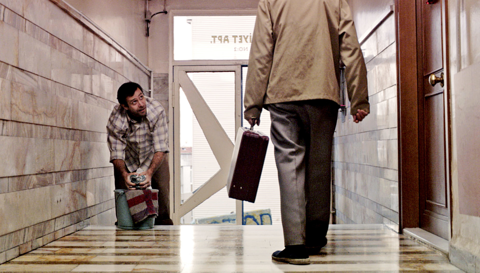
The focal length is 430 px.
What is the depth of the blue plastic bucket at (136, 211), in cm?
289.5
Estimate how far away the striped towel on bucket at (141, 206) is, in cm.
286.7
